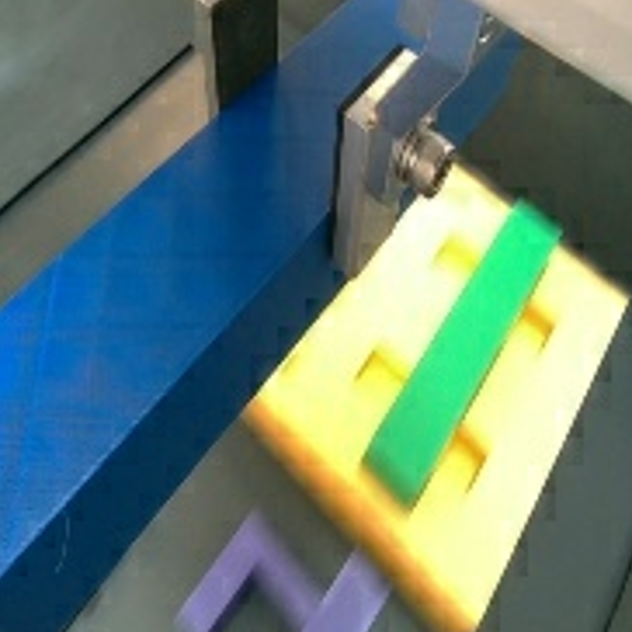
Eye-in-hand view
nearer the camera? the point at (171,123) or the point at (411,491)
The point at (411,491)
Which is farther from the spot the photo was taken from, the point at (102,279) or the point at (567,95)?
The point at (567,95)
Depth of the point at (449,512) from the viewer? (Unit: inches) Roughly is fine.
Around 14 in
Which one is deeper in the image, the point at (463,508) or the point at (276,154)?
The point at (463,508)
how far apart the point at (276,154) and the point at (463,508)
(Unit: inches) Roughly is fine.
Around 10 in
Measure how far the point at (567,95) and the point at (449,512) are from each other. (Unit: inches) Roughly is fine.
Around 11 in
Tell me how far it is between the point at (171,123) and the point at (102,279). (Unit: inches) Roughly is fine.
Around 18 in
